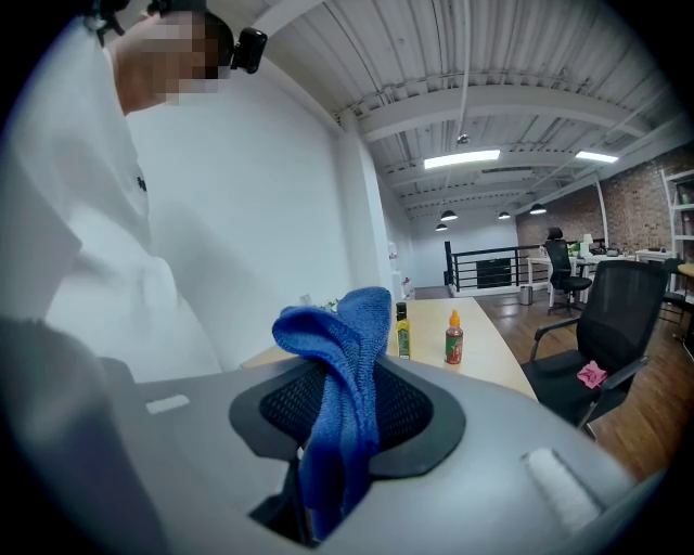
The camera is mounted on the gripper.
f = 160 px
Can you measure the sauce bottle at (455,338) to the spot at (448,216)? Roughly is fine. Reply in plain English.
Answer:
Best guess: 4.8 meters.
Find the distance between the sauce bottle at (455,338) and the camera. Roughly is fine. Reply in plain English.
Answer:
Depth: 0.4 meters.
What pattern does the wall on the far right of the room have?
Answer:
It has a brick pattern.
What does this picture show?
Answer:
A gripper holds a blue cloth near a wooden table in an office-like room, with a person in white standing at the left.
Roughly how far is the spot at (218,297) from the oil bottle at (402,332) in the actual scene? Roughly is fine. Reply in plain English.
Answer:
approx 0.7 meters
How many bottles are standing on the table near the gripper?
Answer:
There are two bottles.
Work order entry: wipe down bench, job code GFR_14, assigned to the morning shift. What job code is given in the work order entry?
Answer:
GFR_14
